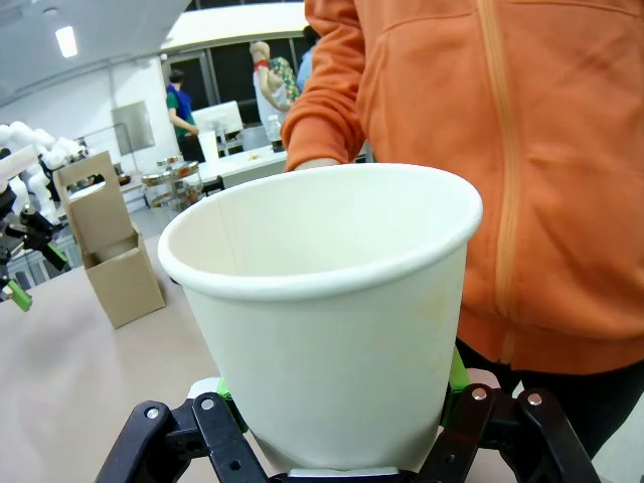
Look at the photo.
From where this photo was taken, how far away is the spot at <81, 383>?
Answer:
Approx. 33.1 cm
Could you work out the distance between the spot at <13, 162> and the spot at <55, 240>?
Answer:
Approx. 183.0 cm
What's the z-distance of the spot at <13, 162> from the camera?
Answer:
Approx. 29.6 cm
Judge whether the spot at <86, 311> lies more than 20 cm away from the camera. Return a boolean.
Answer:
True
